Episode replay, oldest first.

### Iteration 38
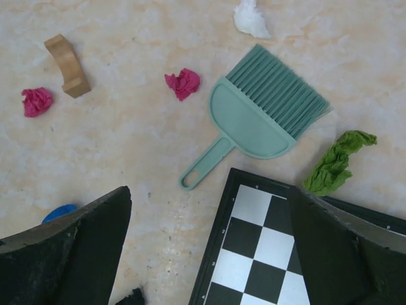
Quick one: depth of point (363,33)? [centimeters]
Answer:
33.0 cm
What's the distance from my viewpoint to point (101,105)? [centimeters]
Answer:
35.9 cm

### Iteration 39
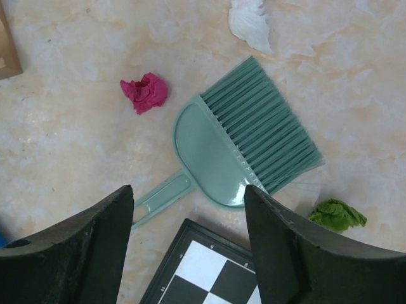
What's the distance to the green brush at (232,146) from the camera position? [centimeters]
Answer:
25.9 cm
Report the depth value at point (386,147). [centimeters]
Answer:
26.7 cm
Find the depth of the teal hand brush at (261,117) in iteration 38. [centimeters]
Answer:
32.4 cm

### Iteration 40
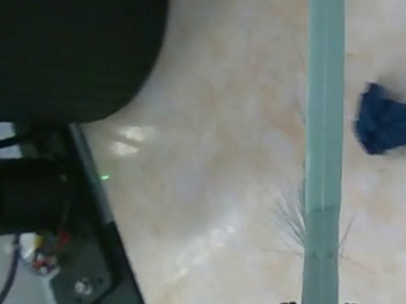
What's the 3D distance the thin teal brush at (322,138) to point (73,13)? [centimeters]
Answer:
30.0 cm
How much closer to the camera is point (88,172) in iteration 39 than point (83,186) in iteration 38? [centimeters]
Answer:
8.0 cm
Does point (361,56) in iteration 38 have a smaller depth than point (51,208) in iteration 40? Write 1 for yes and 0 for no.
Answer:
1
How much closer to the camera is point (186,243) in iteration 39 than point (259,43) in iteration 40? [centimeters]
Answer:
14.9 cm
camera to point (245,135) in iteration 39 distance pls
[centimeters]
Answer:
26.3 cm
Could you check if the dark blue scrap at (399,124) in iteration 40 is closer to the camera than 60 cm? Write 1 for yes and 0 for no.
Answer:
1
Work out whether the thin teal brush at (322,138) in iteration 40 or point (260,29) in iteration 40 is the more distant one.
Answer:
point (260,29) in iteration 40
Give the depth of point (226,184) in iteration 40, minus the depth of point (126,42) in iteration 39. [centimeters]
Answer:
16.3 cm
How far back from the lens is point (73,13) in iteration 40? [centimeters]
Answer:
42.5 cm
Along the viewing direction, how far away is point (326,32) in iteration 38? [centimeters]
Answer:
33.7 cm
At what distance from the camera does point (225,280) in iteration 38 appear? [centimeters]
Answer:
28.6 cm
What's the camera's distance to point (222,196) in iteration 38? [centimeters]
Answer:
30.2 cm
